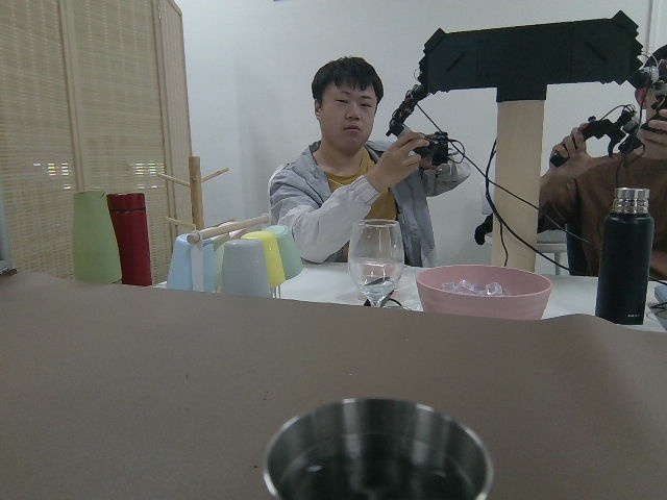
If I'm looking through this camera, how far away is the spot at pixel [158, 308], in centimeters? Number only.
59.1

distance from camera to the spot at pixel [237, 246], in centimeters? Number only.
70.8

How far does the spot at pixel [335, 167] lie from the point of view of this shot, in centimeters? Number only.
139.6

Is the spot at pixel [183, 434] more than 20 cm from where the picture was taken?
Yes

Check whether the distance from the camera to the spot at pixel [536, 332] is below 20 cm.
No

